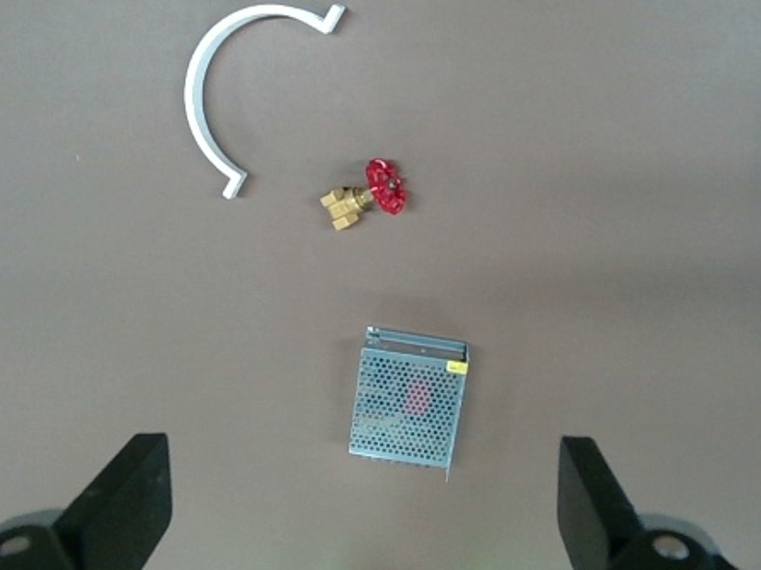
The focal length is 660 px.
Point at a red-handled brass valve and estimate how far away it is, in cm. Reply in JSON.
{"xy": [344, 203], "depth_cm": 59.6}
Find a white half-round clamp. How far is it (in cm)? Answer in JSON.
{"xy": [269, 11], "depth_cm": 56.7}
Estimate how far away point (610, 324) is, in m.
0.628
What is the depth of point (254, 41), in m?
0.595
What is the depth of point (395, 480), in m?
0.674
